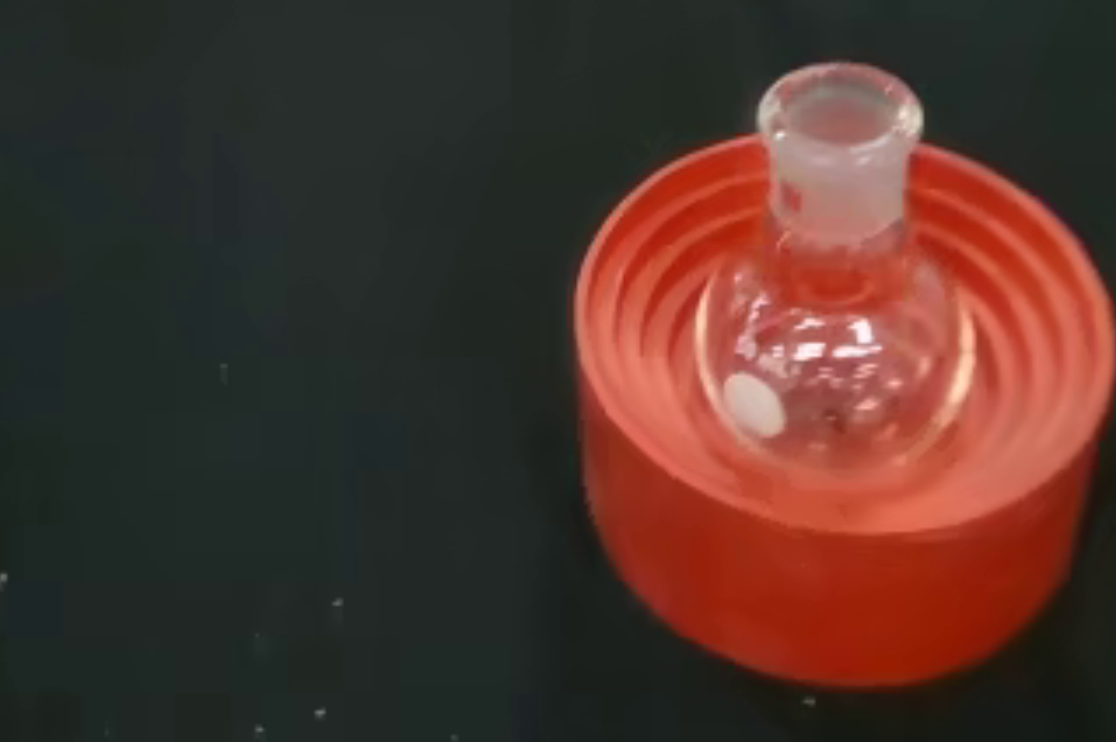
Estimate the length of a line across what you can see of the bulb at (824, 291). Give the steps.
True span ≈ 7.1 cm
Endpoints: (789, 78), (854, 471)
Apparent span = sqrt((854 - 789)^2 + (471 - 78)^2) = 398 px
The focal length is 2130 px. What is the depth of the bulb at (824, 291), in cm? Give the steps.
Depth = focal length * true span / apparent span = 2130 * 7.1 / 398 = 38.0 cm
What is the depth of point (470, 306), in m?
0.466
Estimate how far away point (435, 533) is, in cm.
42.5
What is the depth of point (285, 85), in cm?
52.1
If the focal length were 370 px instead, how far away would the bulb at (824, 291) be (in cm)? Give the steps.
Depth = focal length * true span / apparent span = 370 * 7.1 / 398 = 6.6 cm
